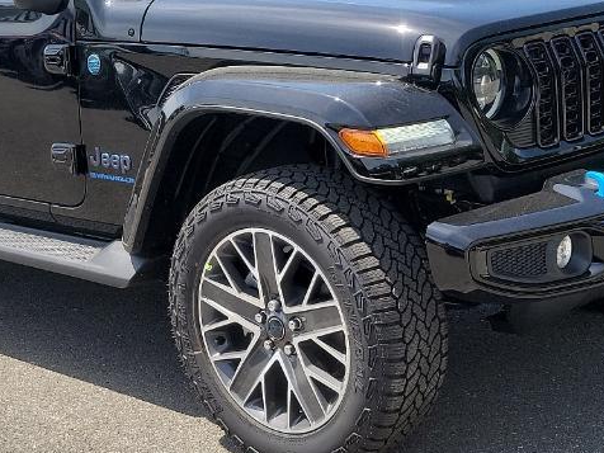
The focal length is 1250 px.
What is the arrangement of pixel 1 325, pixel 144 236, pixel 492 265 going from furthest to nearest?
pixel 1 325
pixel 144 236
pixel 492 265

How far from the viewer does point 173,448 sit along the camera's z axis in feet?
13.0

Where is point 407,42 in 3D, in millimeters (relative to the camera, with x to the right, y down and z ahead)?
(288, -502, 3401)

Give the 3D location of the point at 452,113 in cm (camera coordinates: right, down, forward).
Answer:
(40, -30, 336)

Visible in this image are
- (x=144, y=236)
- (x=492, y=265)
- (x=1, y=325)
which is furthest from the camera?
(x=1, y=325)

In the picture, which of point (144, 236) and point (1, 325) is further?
point (1, 325)

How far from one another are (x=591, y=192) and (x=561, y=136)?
318mm

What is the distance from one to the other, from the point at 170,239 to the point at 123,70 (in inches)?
22.5

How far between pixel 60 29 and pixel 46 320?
1.55 m

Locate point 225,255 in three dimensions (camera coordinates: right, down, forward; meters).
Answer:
(-0.23, 0.09, 3.69)

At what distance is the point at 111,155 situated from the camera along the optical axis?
415 centimetres

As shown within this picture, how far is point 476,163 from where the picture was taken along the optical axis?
3.40m

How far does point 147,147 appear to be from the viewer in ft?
12.7

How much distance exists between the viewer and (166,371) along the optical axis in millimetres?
4624

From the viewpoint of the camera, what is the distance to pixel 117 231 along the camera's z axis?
4.28 meters

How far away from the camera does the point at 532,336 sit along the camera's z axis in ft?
15.8

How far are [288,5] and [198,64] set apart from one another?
0.34 metres

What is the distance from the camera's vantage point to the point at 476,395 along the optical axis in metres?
4.24

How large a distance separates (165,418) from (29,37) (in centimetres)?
139

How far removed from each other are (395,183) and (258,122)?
72cm

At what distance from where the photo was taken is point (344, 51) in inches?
138

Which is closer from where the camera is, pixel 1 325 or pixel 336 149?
pixel 336 149
